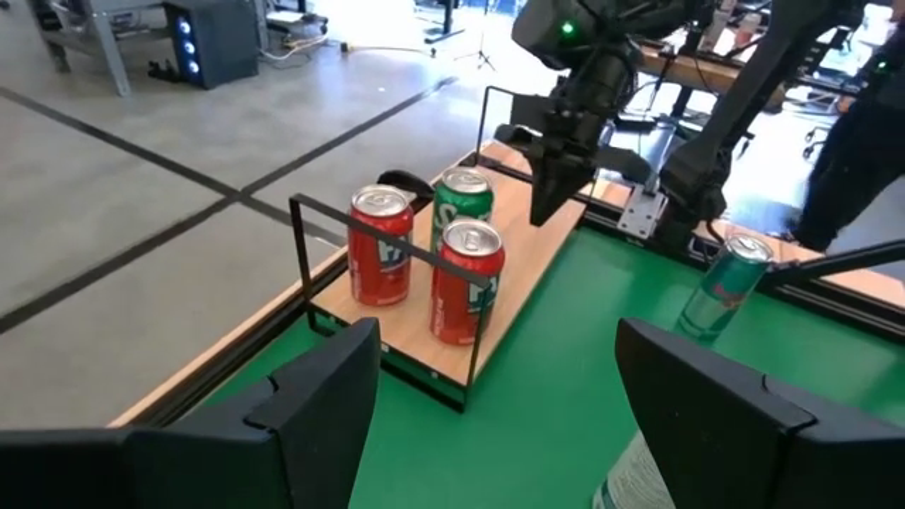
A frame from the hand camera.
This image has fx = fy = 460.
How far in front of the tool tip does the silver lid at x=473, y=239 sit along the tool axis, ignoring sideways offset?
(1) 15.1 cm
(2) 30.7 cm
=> (2)
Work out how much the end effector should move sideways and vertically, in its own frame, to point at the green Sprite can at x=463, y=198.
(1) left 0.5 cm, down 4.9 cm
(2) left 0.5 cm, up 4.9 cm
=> (1)
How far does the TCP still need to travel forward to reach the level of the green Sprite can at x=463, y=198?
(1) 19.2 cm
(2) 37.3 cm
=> (2)
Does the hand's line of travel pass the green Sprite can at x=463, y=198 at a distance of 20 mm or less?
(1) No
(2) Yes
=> (1)
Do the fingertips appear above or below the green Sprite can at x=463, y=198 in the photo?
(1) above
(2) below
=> (2)
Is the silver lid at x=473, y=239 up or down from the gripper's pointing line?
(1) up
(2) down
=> (2)
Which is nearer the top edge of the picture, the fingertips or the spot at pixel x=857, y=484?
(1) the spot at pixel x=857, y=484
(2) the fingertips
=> (2)
